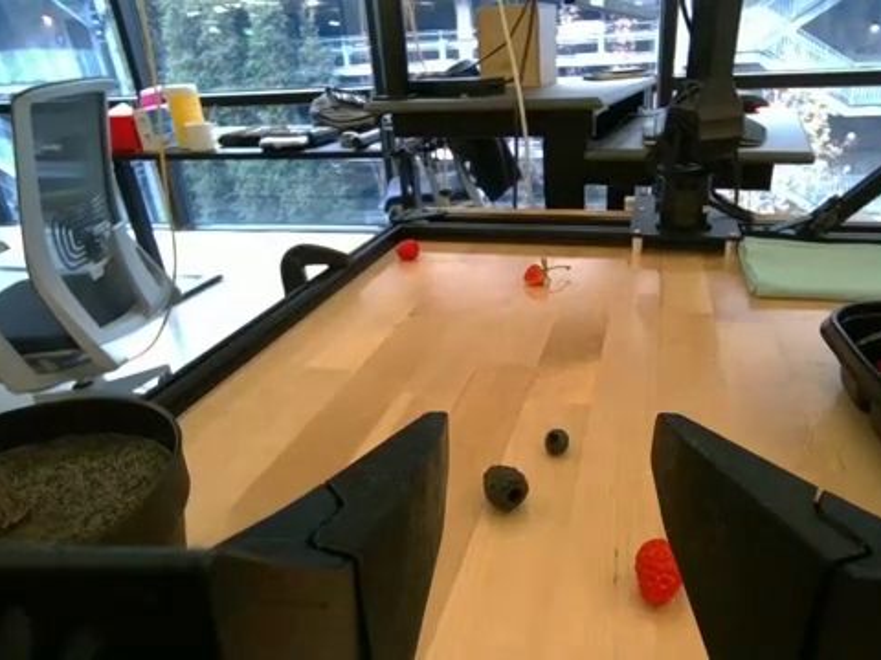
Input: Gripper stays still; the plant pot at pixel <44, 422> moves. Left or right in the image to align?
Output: Right
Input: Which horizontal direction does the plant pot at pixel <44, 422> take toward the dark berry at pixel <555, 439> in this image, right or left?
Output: Right
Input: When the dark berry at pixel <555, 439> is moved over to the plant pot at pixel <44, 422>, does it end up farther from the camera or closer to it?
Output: Closer
